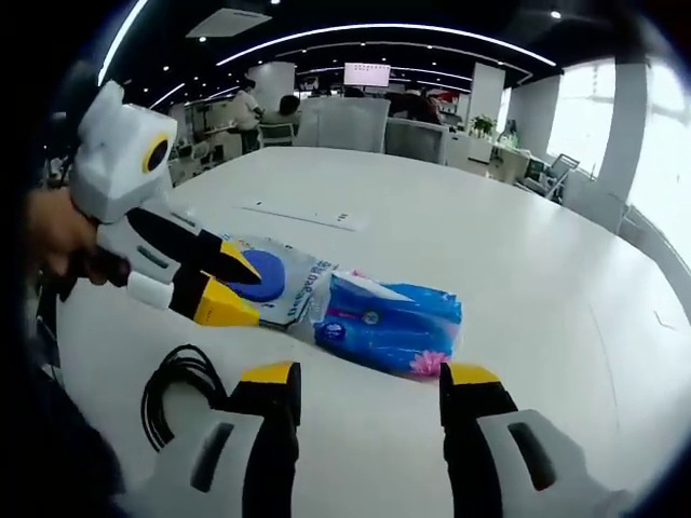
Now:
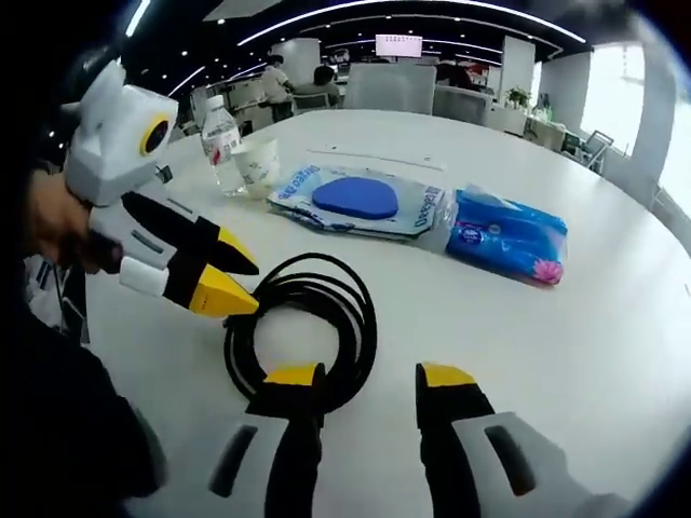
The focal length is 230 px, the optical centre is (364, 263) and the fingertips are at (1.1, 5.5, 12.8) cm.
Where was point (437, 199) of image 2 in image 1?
[317, 281]
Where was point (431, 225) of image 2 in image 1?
[297, 316]
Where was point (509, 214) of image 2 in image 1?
[384, 303]
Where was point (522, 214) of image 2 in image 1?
[402, 303]
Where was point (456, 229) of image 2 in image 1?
[320, 323]
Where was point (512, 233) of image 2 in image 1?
[392, 322]
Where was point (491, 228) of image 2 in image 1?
[367, 316]
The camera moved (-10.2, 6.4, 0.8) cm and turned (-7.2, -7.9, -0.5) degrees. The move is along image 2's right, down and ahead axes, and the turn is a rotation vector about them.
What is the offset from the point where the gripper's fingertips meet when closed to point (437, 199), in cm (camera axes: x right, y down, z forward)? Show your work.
In image 1: (317, 281)
Lens distortion: small
Corrected for the turn = (317, 281) rotated by (7.2, 7.9, 0.5) degrees = (349, 252)
Shift in x = 349 - 437 = -88 px
Pixels from centre = 349 - 364 = -15 px
Depth = (focal length × move right - pixels from centre × move ahead) / shift = (230 × (-10.2) - (-15) × 0.8) / (-88) = (-2346 - (-12)) / (-88) = -2334 / (-88) = 26.5 cm
Right of the camera ≈ 9.1 cm
Down from the camera ≈ -8.0 cm
Offset = (right, down, depth) - fingertips = (9.1, -8.0, 26.5) - (1.1, 5.5, 12.8) = (8.0, -13.5, 13.7) cm
Between the fingers? no
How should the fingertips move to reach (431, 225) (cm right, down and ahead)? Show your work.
In image 1: (297, 316)
Lens distortion: small
Corrected for the turn = (297, 316) rotated by (7.2, 7.9, 0.5) degrees = (331, 285)
Shift in x = 331 - 431 = -100 px
Pixels from centre = 331 - 364 = -33 px
Depth = (focal length × move right - pixels from centre × move ahead) / shift = (230 × (-10.2) - (-33) × 0.8) / (-100) = (-2346 - (-26.4)) / (-100) = -2319.6 / (-100) = 23.2 cm
Right of the camera ≈ 7.0 cm
Down from the camera ≈ -4.1 cm
Offset = (right, down, depth) - fingertips = (7.0, -4.1, 23.2) - (1.1, 5.5, 12.8) = (5.9, -9.6, 10.4) cm
Between the fingers? no
